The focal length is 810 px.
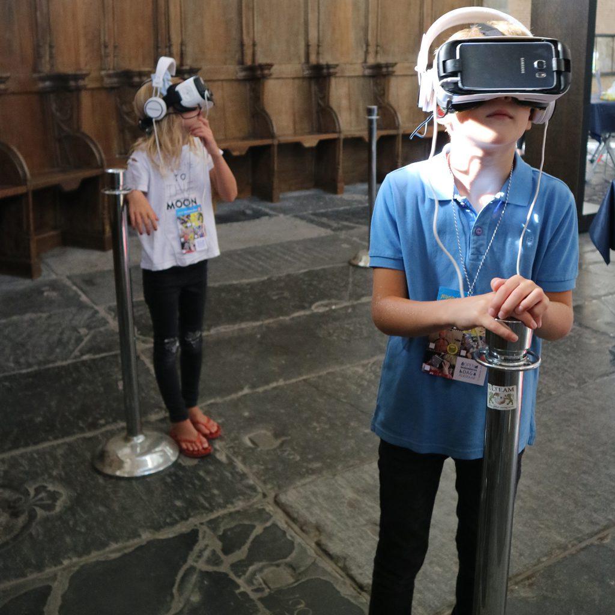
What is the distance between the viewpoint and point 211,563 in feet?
8.18

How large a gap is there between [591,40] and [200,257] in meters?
4.93

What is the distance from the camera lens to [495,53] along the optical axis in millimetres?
1316

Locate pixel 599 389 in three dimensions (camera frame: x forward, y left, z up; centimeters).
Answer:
(377, -136, -38)

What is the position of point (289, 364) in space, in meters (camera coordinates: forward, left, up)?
(4.08, 0.09, -0.29)

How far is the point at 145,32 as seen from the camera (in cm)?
729

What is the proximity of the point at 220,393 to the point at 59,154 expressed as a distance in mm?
3638

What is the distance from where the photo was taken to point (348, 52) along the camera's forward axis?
28.6 ft

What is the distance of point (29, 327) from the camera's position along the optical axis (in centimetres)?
460

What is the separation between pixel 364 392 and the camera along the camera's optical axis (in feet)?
12.3

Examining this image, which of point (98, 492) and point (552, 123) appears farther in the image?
point (552, 123)

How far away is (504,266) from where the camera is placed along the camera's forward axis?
5.09 ft

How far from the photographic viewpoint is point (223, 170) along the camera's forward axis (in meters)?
3.02

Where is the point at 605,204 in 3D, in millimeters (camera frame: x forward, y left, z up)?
(4434, -1631, 564)

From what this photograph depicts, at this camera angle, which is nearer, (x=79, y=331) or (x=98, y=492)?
(x=98, y=492)

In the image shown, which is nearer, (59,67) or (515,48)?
(515,48)

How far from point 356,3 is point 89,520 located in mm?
7186

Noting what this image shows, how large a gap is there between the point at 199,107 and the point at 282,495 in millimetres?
1411

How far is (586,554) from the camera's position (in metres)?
2.52

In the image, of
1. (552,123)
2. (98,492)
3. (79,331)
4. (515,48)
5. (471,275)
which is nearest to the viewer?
(515,48)

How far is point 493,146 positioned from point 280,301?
12.1 feet

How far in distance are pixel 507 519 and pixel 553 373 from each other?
9.02ft

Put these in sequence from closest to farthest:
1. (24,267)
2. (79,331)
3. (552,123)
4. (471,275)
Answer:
(471,275), (79,331), (24,267), (552,123)
